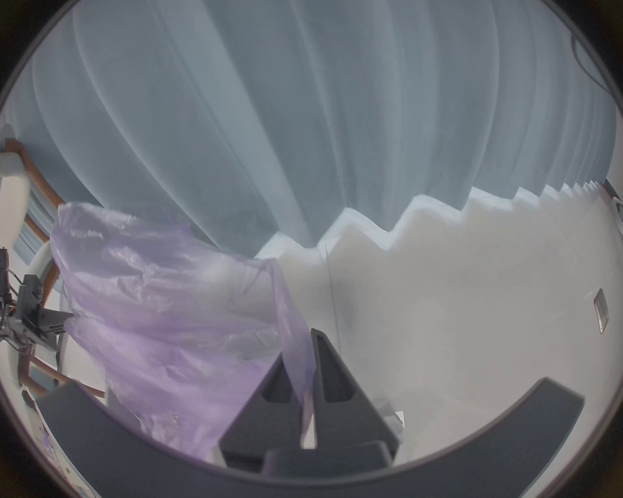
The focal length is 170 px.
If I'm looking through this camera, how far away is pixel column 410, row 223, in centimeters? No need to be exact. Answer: about 37 cm
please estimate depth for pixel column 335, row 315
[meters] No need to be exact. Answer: about 0.33 m
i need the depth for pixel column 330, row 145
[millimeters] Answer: about 300 mm
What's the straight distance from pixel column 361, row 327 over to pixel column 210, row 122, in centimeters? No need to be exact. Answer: about 45 cm
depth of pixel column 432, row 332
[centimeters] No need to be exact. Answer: about 24 cm
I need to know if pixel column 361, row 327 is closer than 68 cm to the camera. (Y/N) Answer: Y
